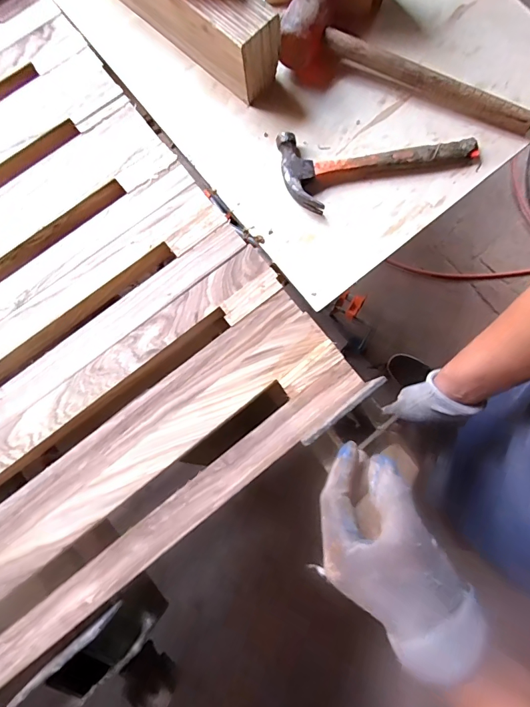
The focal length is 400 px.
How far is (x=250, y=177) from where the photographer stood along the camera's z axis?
0.592 metres

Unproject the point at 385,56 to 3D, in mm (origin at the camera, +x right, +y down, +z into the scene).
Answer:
(180, -443, 564)

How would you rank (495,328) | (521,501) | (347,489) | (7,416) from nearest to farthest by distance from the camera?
(347,489)
(495,328)
(7,416)
(521,501)

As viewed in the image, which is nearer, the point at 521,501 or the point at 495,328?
the point at 495,328

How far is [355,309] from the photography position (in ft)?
3.997

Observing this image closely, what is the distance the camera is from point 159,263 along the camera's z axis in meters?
0.515

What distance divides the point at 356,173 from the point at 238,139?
0.622ft

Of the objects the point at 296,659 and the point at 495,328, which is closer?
the point at 495,328

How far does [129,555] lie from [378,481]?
0.304 meters

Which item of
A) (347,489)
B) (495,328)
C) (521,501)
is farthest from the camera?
(521,501)

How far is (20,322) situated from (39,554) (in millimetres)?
269

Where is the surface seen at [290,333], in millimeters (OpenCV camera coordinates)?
(33, -26, 496)

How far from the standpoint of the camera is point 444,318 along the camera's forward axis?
4.337 feet

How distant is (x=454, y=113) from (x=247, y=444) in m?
0.573

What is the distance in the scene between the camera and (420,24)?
23.87 inches

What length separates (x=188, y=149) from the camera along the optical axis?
0.604 metres

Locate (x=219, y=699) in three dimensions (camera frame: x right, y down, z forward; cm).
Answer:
(-12.1, 95.8, 119.8)

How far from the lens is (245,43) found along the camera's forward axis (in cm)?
50.0

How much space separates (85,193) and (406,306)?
1.088 m

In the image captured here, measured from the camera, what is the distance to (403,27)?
1.986 feet

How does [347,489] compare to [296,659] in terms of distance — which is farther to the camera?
[296,659]

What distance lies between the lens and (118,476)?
488 mm

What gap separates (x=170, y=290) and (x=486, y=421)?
0.473 m
